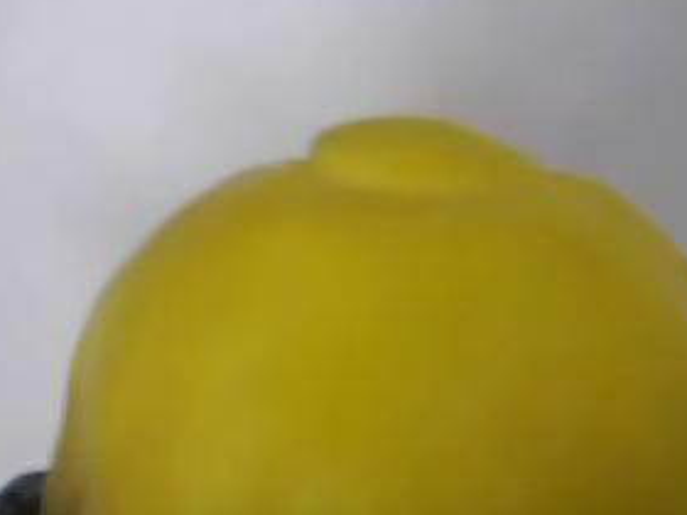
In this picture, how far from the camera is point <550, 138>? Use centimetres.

Its depth is about 19.7 cm.

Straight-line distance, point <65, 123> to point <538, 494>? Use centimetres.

Estimated: 13.4 cm.

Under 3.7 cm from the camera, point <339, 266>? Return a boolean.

false

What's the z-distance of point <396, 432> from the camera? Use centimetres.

8.2 cm from the camera.

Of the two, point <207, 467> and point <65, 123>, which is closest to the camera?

It's point <207, 467>.

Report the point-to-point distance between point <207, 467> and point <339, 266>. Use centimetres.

Close to 1.7 cm.

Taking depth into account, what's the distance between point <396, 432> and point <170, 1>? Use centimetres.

They're about 12.7 cm apart.

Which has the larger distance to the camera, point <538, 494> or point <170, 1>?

point <170, 1>

